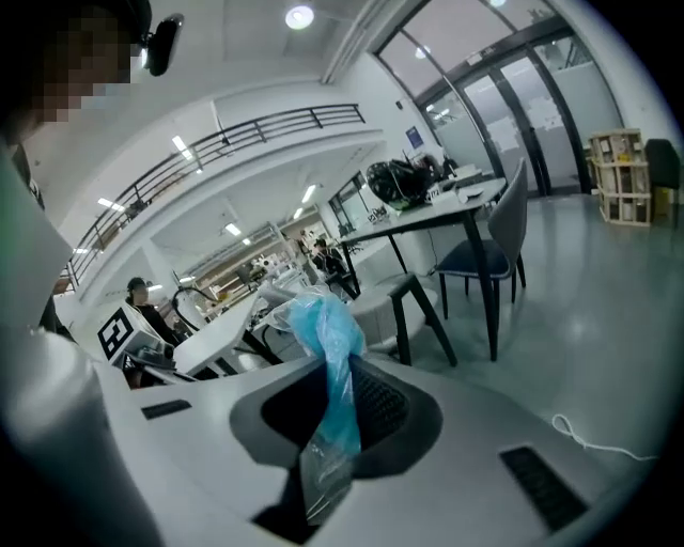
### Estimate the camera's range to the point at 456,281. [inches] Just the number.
47.9

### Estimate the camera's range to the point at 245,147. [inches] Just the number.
89.7

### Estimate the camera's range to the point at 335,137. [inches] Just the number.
108.3

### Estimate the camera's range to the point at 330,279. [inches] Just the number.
32.9

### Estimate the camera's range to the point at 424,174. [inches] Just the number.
29.9

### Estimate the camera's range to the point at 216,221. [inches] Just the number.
129.2

